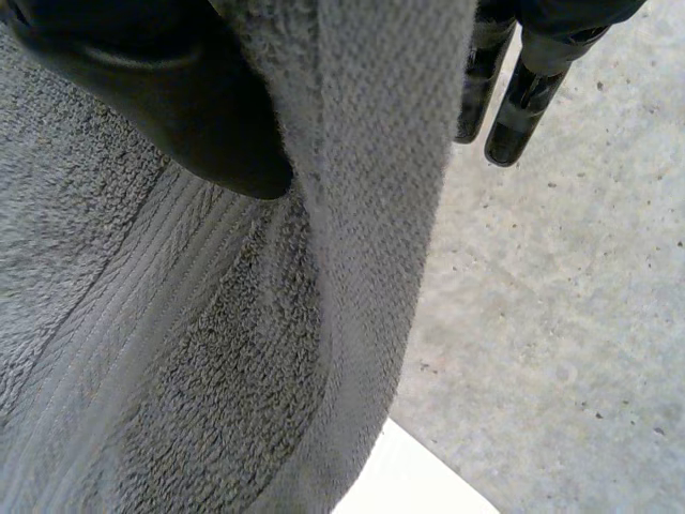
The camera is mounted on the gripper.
Which of pixel (378,457) and pixel (405,384) is at the front, depth-wise? Answer: pixel (378,457)
how far between pixel (405,384) and pixel (455,198) Answer: 31.3 centimetres
distance from camera to pixel (455,198)? Answer: 66.6 centimetres
Distance from pixel (491,472) to pixel (378,457)? Answer: 20.8 centimetres
Can you tell how far pixel (526,248) is from the camera? Answer: 63.4 centimetres
